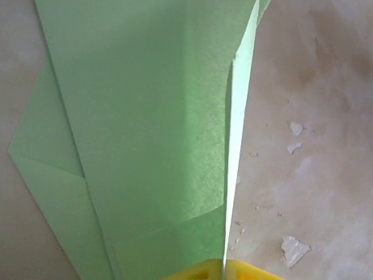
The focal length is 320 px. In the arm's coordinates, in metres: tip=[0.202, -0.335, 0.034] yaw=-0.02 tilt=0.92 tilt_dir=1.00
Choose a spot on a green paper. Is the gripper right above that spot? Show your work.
Green paper: pixel (149, 118)
Spot straight below the gripper: (188, 273)
Offset right in the picture ≈ -0.019 m
Offset up in the picture ≈ 0.053 m
Picture right, in the arm's axes = (cos(yaw), sin(yaw)) = (cos(-0.02), sin(-0.02)) = (1.000, -0.020)
Picture up, in the arm's axes = (-sin(yaw), cos(yaw)) = (0.020, 1.000)
Move = offset right · picture right + offset up · picture up = -0.019 · (1.000, -0.020) + 0.053 · (0.020, 1.000) = (-0.018, 0.053) m
Goal = tip + move = (0.202, -0.335) + (-0.018, 0.053) = (0.184, -0.282) m
Distance to move = √((-0.018)² + 0.053²) = 0.056 m
Lined up (within 0.02 m)? 0.056 ≥ 0.02, so no
